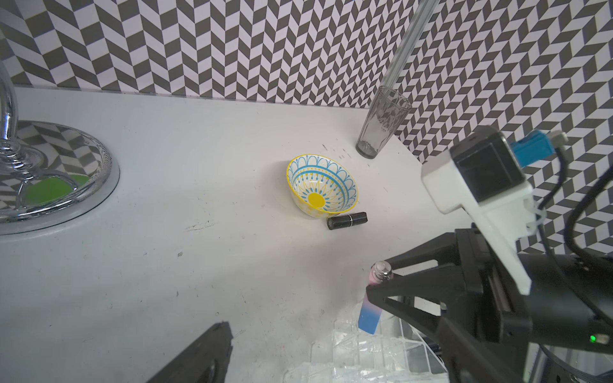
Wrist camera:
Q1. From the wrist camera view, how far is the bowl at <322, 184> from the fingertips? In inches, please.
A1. approx 12.3 in

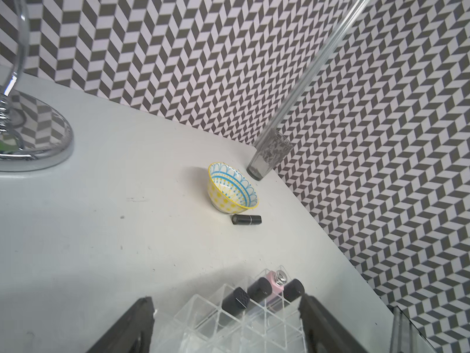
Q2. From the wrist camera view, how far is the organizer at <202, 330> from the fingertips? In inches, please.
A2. approx 6.7 in

